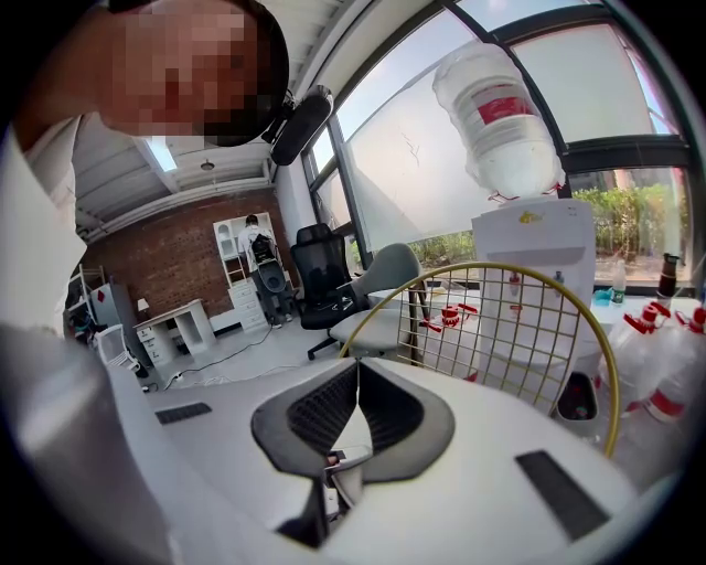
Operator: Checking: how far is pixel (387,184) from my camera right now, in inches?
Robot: 52.7 inches
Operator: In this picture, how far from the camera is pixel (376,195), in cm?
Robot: 148.6 centimeters
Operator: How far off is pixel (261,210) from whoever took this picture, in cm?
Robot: 291.5 centimeters
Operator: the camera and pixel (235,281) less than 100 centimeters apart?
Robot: no
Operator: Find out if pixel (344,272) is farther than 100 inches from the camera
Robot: no
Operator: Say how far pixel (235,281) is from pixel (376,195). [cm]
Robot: 272.0 centimeters
